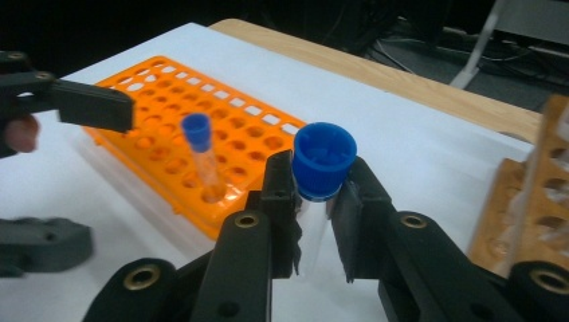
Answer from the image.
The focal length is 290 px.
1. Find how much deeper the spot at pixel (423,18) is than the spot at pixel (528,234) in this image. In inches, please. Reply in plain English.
Estimated 56.3 in.
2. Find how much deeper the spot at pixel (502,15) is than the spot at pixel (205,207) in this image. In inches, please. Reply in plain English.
Estimated 42.7 in.
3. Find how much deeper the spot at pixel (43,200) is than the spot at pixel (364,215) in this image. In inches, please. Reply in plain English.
Estimated 7.9 in.
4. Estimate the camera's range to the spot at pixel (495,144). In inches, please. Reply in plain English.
12.0 in or so.
